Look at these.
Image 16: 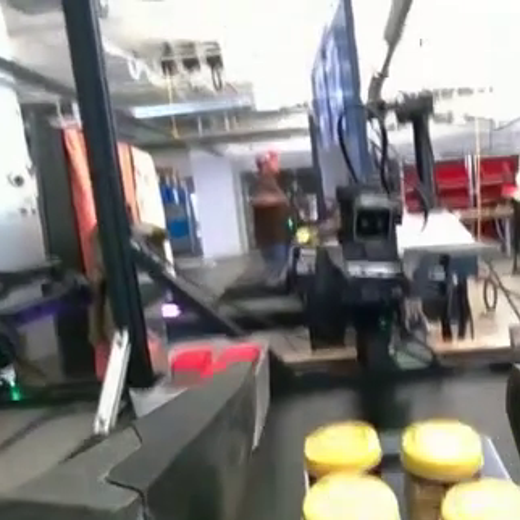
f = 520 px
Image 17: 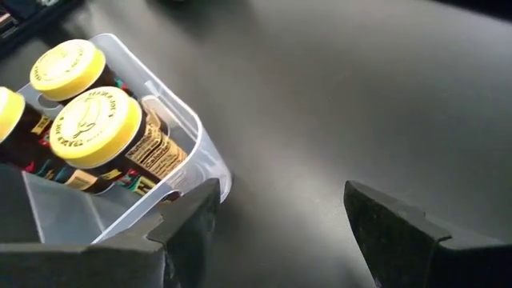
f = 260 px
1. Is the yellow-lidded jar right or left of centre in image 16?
right
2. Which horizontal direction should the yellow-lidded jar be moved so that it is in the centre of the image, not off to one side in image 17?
right
